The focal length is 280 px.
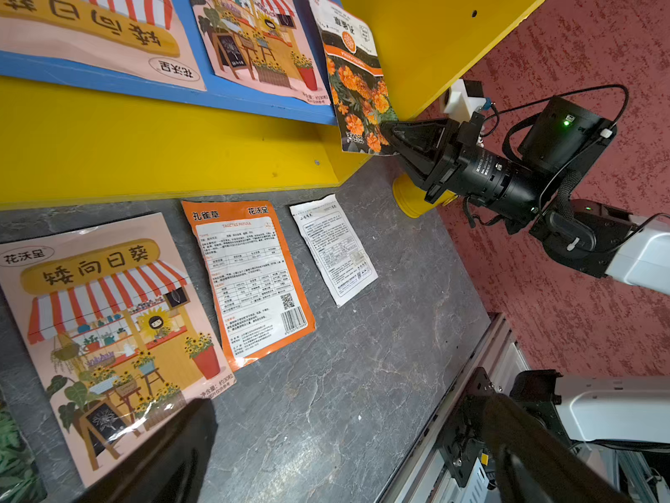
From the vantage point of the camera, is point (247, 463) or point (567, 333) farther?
point (567, 333)

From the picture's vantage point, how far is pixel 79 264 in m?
0.242

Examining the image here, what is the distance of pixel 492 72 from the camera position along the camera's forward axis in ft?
1.934

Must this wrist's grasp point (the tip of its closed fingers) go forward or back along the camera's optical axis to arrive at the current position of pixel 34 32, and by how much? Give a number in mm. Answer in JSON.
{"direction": "forward", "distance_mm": 51}

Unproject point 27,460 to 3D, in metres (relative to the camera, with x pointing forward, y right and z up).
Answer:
(0.192, -0.197, -0.125)

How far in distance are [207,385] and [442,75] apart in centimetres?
39.5

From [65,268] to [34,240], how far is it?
28 mm

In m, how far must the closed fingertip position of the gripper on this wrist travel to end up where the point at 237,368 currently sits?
0.223

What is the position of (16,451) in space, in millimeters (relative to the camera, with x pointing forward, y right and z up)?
(190, -202, -119)

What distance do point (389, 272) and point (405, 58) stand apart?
0.294 m

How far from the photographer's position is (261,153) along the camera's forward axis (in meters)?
0.389

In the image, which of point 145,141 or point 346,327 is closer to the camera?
point 145,141

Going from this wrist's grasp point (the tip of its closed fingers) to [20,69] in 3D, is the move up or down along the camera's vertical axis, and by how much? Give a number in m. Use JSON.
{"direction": "up", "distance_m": 0.133}

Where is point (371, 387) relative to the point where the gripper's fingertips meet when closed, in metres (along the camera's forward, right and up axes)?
(0.281, 0.044, -0.120)

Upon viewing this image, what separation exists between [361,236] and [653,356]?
619 mm

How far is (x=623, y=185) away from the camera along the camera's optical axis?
1.623 ft

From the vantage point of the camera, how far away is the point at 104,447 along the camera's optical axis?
0.214 metres

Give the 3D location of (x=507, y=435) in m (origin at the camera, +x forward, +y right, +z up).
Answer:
(0.080, 0.050, -0.050)

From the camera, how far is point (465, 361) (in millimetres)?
528

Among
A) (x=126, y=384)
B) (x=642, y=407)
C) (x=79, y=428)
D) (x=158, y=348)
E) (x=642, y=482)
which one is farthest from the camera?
(x=642, y=482)

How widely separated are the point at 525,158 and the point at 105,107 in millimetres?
436

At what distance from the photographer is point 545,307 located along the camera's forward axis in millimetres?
629

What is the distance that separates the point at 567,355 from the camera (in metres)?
0.623

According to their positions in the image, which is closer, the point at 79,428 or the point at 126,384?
the point at 79,428

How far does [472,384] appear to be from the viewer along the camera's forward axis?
498mm

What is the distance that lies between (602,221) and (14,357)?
492 mm

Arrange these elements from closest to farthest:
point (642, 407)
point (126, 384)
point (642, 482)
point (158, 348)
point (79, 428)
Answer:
1. point (79, 428)
2. point (126, 384)
3. point (158, 348)
4. point (642, 407)
5. point (642, 482)
